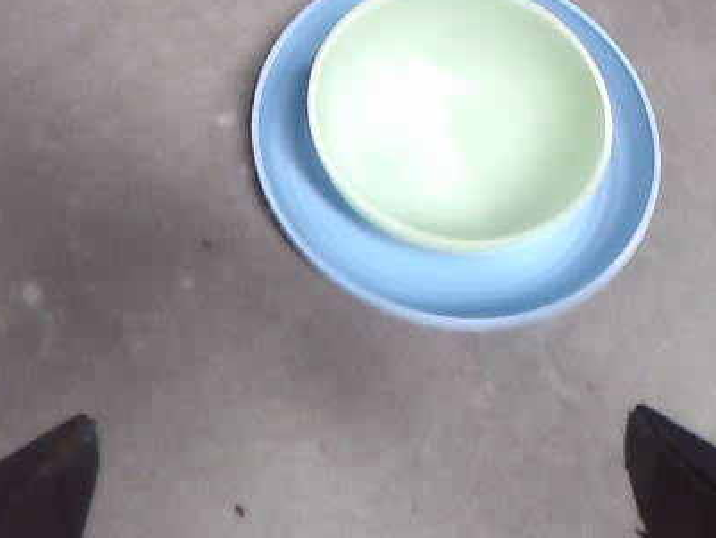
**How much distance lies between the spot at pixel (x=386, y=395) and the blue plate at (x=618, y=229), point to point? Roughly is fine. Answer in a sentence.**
The actual distance between the spot at pixel (x=386, y=395) and the blue plate at (x=618, y=229) is close to 0.14 m.

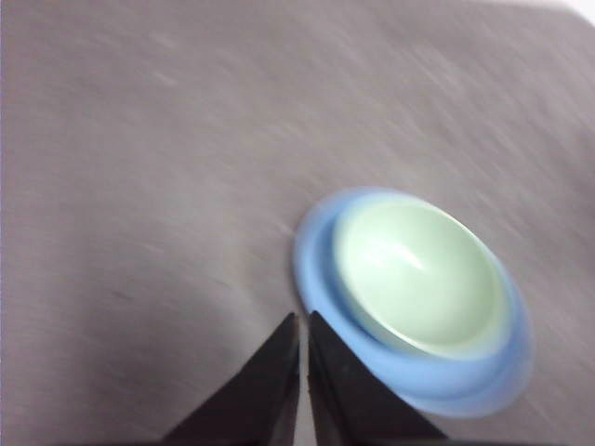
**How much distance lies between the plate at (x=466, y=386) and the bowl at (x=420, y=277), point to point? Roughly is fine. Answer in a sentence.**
The actual distance between the plate at (x=466, y=386) and the bowl at (x=420, y=277) is close to 0.10 m.

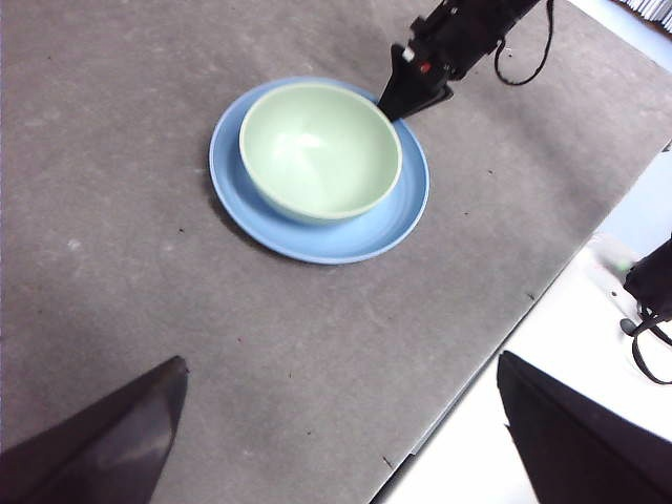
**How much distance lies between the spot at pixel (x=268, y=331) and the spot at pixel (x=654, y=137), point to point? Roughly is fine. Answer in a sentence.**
The actual distance between the spot at pixel (x=268, y=331) and the spot at pixel (x=654, y=137) is close to 0.64 m.

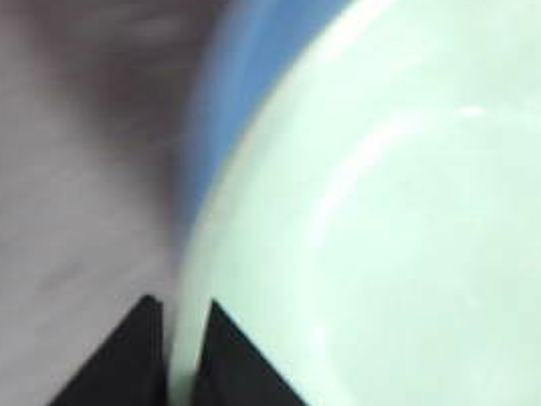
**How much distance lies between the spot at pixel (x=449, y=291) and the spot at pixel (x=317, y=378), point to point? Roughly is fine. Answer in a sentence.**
The actual distance between the spot at pixel (x=449, y=291) and the spot at pixel (x=317, y=378) is close to 0.03 m.

